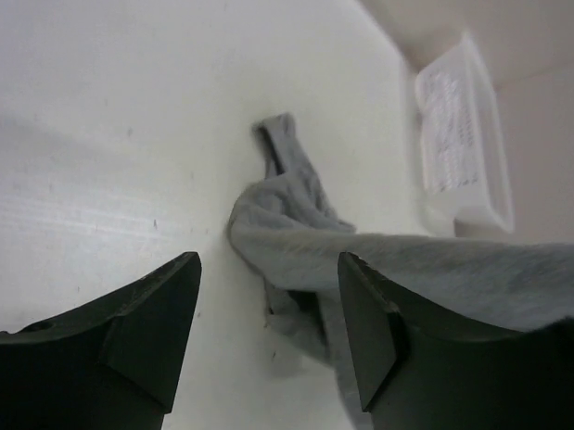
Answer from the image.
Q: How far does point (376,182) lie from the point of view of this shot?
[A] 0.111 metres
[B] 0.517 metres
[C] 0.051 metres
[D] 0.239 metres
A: [B] 0.517 metres
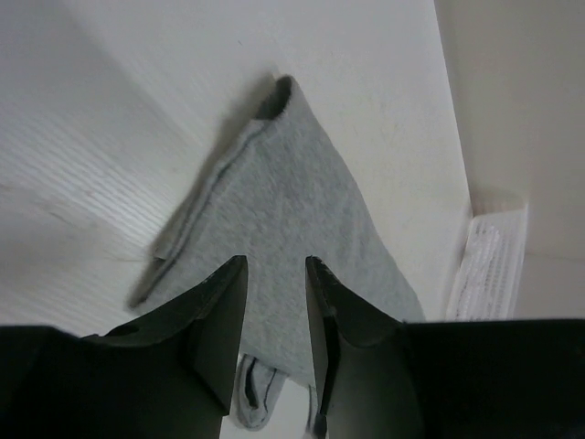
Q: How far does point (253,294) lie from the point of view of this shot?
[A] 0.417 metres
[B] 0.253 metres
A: [B] 0.253 metres
